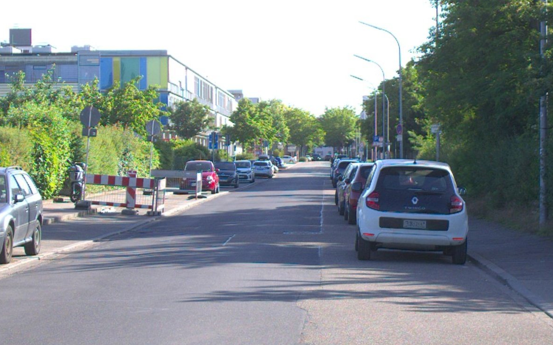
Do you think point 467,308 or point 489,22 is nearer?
point 467,308

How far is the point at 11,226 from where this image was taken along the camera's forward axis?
948 inches

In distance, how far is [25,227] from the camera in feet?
81.8

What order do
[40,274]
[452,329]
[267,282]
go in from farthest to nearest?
1. [40,274]
2. [267,282]
3. [452,329]

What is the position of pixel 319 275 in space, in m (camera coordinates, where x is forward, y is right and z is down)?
(21.50, 0.58, 1.36)

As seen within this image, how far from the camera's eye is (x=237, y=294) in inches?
701

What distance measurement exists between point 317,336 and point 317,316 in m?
1.66

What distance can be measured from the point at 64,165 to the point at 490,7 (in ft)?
52.1

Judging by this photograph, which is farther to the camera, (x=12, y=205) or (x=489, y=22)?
(x=489, y=22)

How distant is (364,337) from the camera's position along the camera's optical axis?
13850 millimetres

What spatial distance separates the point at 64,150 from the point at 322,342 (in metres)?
36.5

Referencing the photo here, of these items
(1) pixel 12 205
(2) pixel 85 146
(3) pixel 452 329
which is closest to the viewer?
(3) pixel 452 329

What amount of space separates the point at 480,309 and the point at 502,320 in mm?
1222

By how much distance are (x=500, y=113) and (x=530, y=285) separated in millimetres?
23804

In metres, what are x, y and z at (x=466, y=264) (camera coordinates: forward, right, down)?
(24.20, 2.85, 1.37)

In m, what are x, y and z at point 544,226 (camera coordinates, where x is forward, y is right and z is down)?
(32.42, 5.38, 1.07)

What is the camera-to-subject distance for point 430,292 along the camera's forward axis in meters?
19.2

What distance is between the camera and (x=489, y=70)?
1651 inches

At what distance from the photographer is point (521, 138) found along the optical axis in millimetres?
42253

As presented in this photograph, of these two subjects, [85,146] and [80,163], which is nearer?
[80,163]

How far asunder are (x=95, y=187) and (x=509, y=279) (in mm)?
30550

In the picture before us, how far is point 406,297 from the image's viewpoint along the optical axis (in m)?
18.6

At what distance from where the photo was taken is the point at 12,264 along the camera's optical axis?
2437cm
